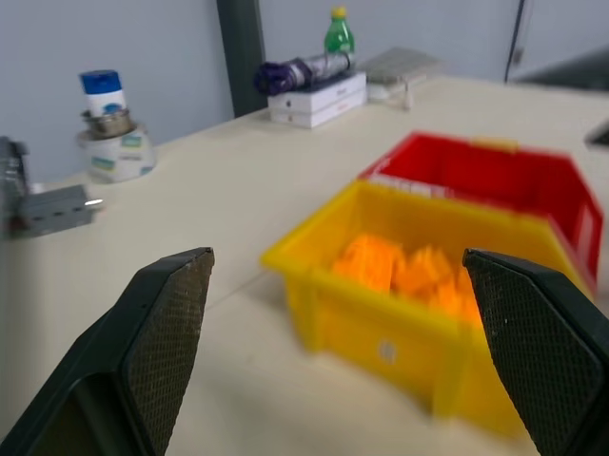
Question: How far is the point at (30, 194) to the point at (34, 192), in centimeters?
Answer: 1.0 centimeters

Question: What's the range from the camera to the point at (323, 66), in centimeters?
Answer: 63.9 centimeters

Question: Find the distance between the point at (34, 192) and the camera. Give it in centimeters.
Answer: 44.7 centimeters

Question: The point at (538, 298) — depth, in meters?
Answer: 0.070 meters

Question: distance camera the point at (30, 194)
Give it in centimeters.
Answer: 43.7 centimeters

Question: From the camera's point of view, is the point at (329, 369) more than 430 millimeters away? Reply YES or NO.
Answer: NO

